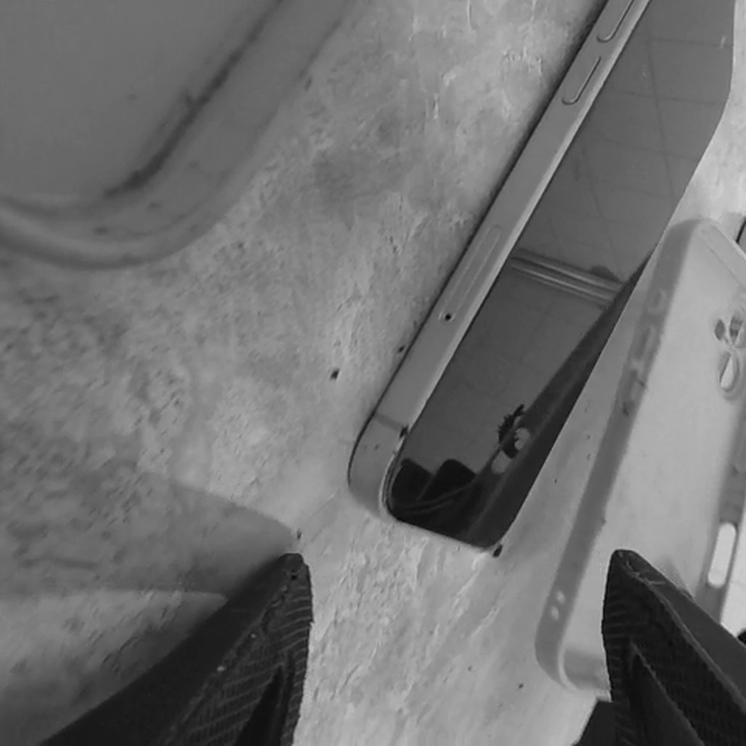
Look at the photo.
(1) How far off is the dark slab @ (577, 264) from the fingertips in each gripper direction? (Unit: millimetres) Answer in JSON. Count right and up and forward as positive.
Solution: {"right_mm": 28, "up_mm": 31, "forward_mm": 67}
